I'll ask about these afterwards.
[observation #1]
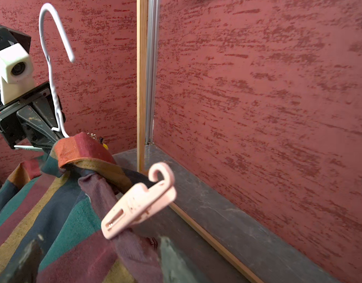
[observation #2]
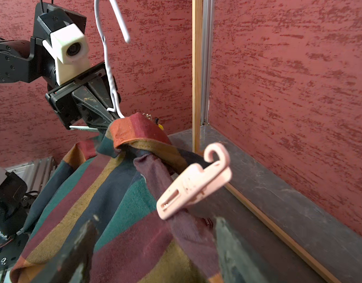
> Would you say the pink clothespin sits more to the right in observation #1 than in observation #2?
no
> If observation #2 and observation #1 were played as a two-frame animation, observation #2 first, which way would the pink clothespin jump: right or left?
left
